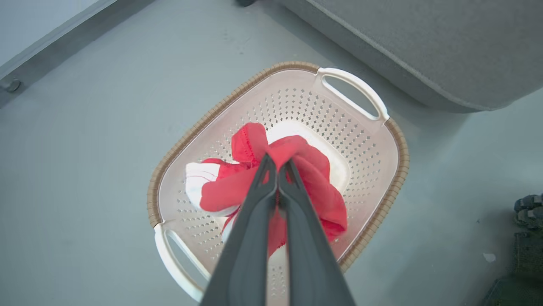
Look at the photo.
- Okay, the point at (203, 13) versus the point at (216, 100): which one's closer to the camera?
- Out of the point at (203, 13) and the point at (216, 100), closest to the camera is the point at (216, 100).
- Which of the point at (89, 43) or the point at (145, 180) is the shorter distance from the camera?
- Between the point at (89, 43) and the point at (145, 180), the lens is nearest to the point at (145, 180).
- Say whether the point at (493, 15) is located less than 50 centimeters from the camera that shot this. Yes or no?
- yes
